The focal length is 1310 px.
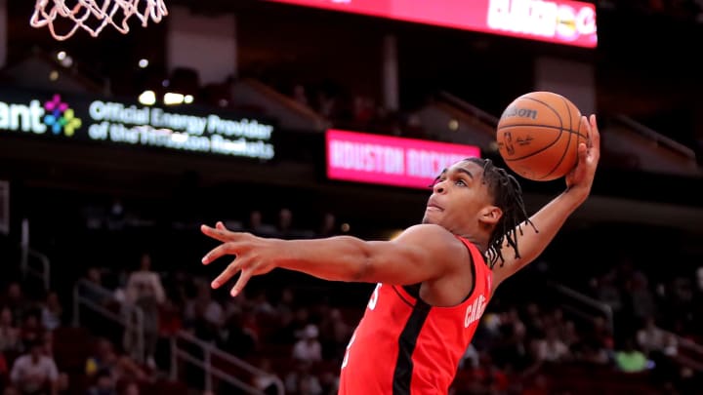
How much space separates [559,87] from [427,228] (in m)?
20.6

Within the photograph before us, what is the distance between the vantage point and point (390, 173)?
61.3 feet

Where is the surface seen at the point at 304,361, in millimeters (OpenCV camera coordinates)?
(-507, 1755, 13977)

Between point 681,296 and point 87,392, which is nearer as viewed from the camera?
point 87,392

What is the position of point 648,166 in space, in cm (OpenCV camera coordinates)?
(522, -55, 2295)

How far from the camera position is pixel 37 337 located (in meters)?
12.4

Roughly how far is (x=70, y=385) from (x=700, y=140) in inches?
660

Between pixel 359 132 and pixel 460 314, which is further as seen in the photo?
pixel 359 132

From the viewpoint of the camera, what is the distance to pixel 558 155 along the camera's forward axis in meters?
5.16

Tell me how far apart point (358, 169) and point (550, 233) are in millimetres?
13205

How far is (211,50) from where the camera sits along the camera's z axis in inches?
819

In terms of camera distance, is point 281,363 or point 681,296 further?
point 681,296

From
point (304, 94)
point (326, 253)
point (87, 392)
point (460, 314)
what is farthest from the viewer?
point (304, 94)

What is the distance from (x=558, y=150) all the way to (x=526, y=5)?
47.1 feet

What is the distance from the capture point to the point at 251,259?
357cm

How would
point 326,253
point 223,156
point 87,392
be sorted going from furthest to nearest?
point 223,156, point 87,392, point 326,253

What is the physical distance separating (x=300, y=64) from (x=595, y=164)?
69.6 feet

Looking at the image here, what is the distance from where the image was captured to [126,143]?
1653cm

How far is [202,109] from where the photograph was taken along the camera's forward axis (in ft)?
56.3

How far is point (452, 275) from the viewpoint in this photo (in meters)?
4.29

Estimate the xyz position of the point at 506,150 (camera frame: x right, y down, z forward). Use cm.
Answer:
(63, -19, 531)

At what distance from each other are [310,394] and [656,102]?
17.2m

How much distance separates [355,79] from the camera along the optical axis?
1017 inches
